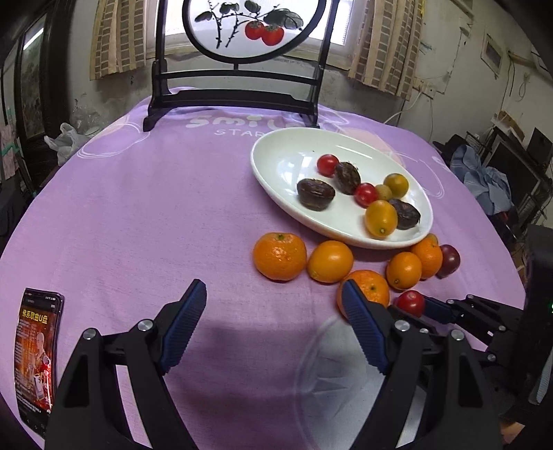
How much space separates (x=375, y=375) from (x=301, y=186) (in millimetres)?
195

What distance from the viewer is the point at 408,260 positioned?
0.170 metres

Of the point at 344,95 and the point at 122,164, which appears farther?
the point at 344,95

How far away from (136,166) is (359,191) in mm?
303

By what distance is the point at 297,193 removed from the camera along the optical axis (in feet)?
0.809

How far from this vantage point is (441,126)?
930 millimetres

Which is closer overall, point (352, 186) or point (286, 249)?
point (286, 249)

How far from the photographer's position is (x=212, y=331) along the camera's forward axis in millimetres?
137

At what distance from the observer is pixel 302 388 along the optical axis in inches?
4.62

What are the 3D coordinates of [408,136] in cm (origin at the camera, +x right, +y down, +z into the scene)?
(41.3, -27.9, 50.6)

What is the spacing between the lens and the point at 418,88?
0.794 meters

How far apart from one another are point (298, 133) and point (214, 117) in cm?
18.8

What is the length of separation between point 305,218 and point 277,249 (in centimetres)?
3.9

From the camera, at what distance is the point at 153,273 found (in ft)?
0.516

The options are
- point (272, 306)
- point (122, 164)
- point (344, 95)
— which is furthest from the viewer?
point (344, 95)

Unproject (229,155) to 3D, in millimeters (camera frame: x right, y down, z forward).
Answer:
(-62, -103, 289)

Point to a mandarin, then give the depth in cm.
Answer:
[372, 289], 14.4 cm

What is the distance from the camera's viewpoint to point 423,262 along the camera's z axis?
179 mm
